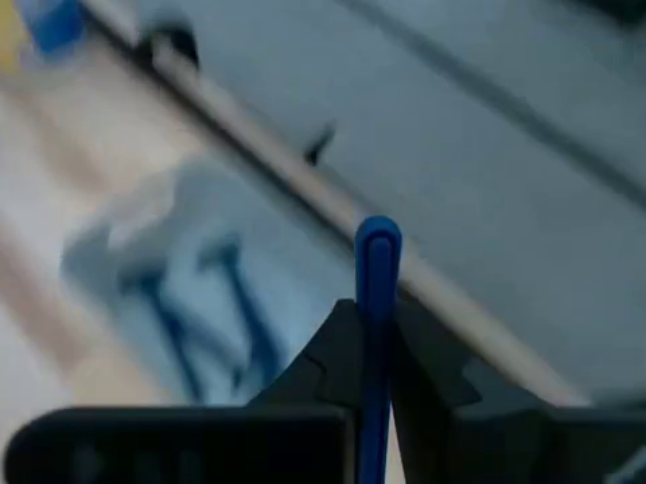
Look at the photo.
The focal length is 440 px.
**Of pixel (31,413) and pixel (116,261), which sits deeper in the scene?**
pixel (116,261)

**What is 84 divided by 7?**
It's 12.

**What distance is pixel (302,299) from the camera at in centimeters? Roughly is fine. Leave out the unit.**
37

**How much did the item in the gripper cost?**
Can't tell from the photo.

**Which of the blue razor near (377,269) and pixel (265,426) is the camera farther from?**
blue razor near (377,269)

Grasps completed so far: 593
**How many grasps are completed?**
593 grasps

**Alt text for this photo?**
A black gripper holds a slim blue object above a blurry tabletop with a clear bag on it.

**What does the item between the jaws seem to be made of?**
Plastic

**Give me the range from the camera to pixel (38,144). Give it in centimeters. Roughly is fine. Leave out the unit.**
41

